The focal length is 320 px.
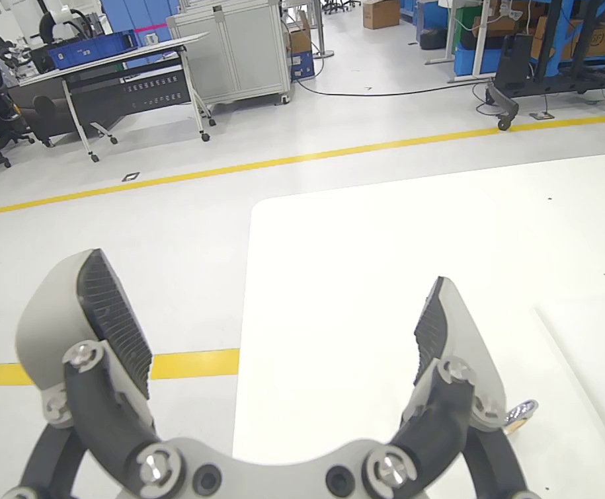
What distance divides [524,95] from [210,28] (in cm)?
249.3

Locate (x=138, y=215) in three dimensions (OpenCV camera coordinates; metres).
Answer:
(-1.042, -0.221, 1.938)

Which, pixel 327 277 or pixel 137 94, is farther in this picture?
pixel 137 94

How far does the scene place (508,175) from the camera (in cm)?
49.1

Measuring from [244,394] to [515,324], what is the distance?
0.886 ft

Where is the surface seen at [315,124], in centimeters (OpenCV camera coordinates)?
(9.9, -100.0, 258.2)

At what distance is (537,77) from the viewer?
2217 millimetres

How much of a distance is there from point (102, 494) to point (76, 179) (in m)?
2.51

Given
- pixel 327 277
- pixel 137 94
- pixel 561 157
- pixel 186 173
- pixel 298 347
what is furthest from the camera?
pixel 137 94

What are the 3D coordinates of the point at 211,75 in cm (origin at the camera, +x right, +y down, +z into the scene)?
(-85.0, -162.6, 292.4)

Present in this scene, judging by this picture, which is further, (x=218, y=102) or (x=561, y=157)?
(x=218, y=102)

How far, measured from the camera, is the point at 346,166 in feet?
6.67

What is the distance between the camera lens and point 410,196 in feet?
1.56

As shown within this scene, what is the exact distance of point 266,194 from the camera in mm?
1912

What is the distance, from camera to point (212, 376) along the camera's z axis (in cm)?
107.9

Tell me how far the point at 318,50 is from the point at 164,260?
13.499ft

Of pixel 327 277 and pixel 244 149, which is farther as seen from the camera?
pixel 244 149

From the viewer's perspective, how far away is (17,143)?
11.861 feet

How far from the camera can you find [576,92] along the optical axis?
241.6 centimetres

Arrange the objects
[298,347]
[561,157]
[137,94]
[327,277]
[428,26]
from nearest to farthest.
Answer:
[298,347] < [327,277] < [561,157] < [137,94] < [428,26]

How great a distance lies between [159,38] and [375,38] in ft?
10.68

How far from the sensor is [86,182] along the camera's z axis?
242.7 cm

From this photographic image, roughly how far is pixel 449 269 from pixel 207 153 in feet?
7.98
